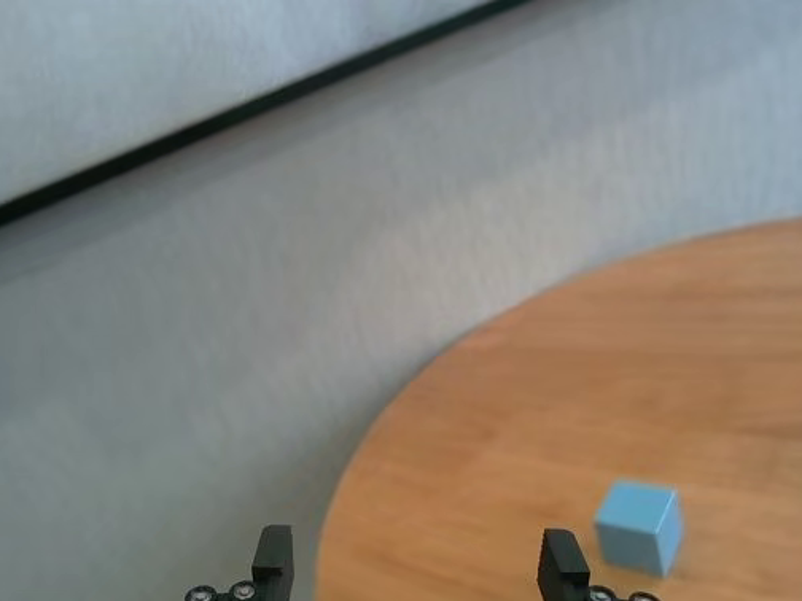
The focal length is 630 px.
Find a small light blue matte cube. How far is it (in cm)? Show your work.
Position in the image: (637, 515)
Opposite edges: (597, 515), (682, 536)
Apparent size = √((682 − 597)² + (536 − 515)²) = 88 px
Real size ≈ 4.4 cm
Depth = focal length × real size / apparent size = 630 × 4.4 / 88 = 31.5 cm
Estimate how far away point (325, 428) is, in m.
0.562
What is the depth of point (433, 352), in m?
0.576
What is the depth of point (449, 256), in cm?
55.0
